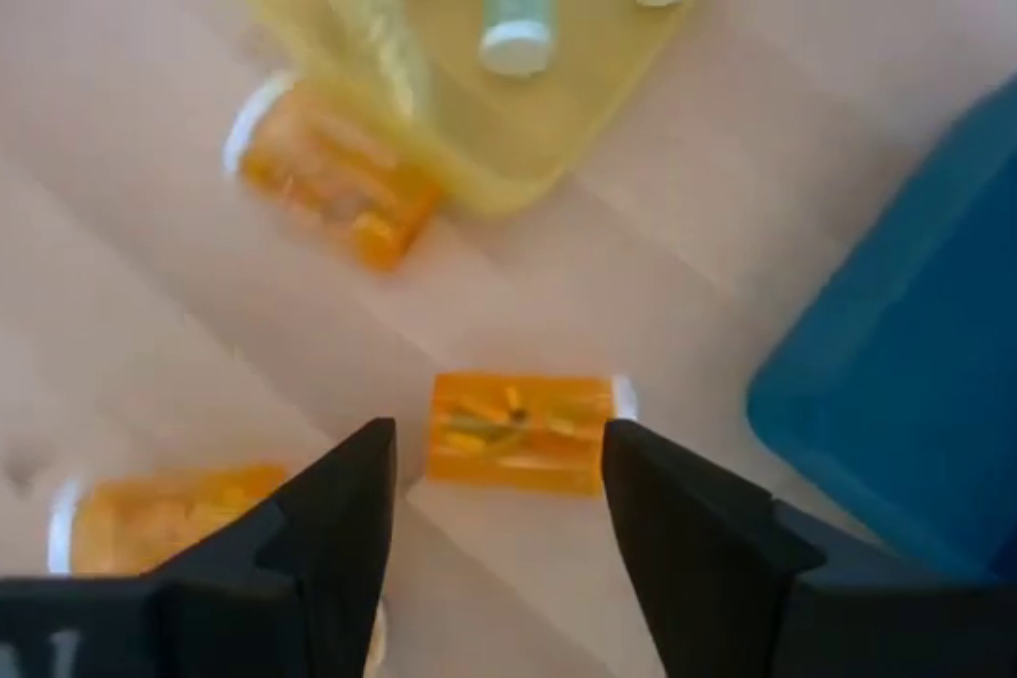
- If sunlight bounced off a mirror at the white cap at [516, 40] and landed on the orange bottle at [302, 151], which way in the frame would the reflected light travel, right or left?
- left
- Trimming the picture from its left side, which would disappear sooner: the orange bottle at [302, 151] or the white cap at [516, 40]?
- the orange bottle
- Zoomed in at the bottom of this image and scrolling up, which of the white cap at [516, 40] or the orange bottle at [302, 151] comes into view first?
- the orange bottle
